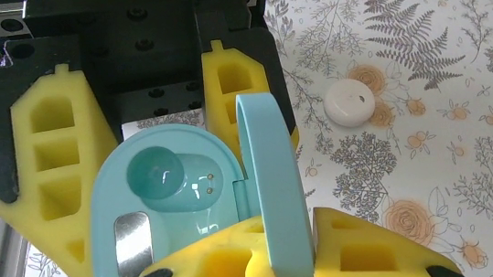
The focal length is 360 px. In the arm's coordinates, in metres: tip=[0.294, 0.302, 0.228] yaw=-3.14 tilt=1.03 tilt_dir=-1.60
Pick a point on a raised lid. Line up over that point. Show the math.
Raised lid: at (273, 174)
Where the gripper would land: (298, 227)
Error right in the picture ~ -0.007 m
Error up in the picture ~ 0.002 m
Picture right, in the arm's axes = (cos(yaw), sin(yaw)) = (cos(-3.14), sin(-3.14)) = (-1.000, -0.002)
Picture up, in the arm's axes = (-sin(yaw), cos(yaw)) = (0.002, -1.000)
Move = error right * picture right + error up * picture up = -0.007 * (-1.000, -0.002) + 0.002 * (0.002, -1.000) = (0.007, -0.002) m
New position = tip + move = (0.294, 0.302) + (0.007, -0.002) = (0.301, 0.300) m
Distance to move = sqrt(0.007**2 + (-0.002)**2) = 0.007 m
Lined up already (within 0.02 m)? 0.007 < 0.02, so yes
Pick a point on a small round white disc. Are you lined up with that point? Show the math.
Small round white disc: at (350, 101)
Where the gripper would land: (298, 227)
Error right in the picture ~ 0.063 m
Error up in the picture ~ 0.157 m
Picture right, in the arm's axes = (cos(yaw), sin(yaw)) = (cos(-3.14), sin(-3.14)) = (-1.000, -0.002)
Picture up, in the arm's axes = (-sin(yaw), cos(yaw)) = (0.002, -1.000)
Move = error right * picture right + error up * picture up = 0.063 * (-1.000, -0.002) + 0.157 * (0.002, -1.000) = (-0.063, -0.157) m
New position = tip + move = (0.294, 0.302) + (-0.063, -0.157) = (0.231, 0.145) m
Distance to move = sqrt((-0.063)**2 + (-0.157)**2) = 0.169 m
Lined up (within 0.02 m)? 0.169 >= 0.02, so no
